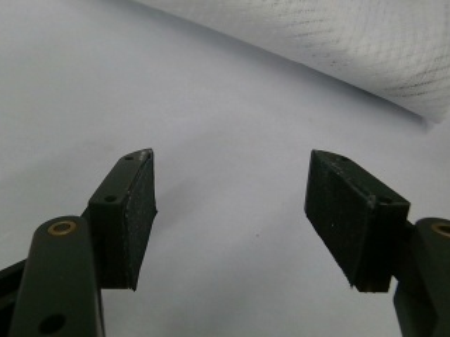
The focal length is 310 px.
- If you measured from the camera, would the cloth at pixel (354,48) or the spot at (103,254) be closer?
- the spot at (103,254)
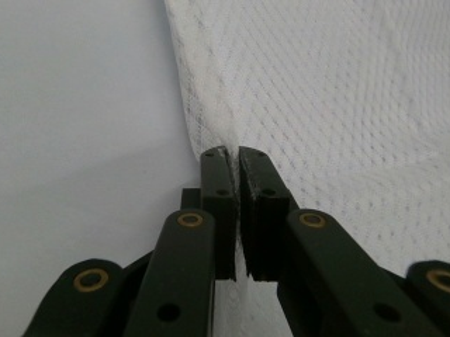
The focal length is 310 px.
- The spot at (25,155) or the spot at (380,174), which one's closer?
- the spot at (25,155)
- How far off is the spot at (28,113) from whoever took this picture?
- about 10.3 cm
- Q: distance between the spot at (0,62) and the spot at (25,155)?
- about 3.7 cm
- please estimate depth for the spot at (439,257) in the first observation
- about 6.4 cm
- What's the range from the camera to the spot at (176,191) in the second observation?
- about 11.4 cm
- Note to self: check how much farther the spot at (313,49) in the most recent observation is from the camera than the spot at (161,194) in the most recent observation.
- about 5.8 cm
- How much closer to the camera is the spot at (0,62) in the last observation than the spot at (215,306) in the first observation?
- 2.5 cm
